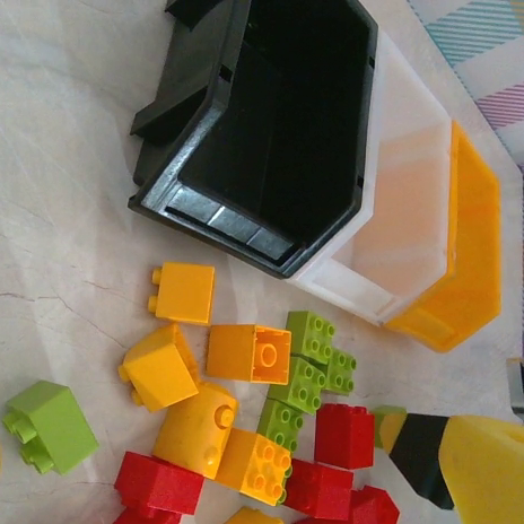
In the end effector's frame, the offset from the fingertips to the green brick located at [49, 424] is 68 mm to the left, 62 mm down and 67 mm forward.
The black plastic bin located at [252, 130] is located 267 mm from the end effector's fingertips.
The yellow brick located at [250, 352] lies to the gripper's right.
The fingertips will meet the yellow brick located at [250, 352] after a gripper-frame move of 19 mm to the right, 76 mm down and 134 mm forward.
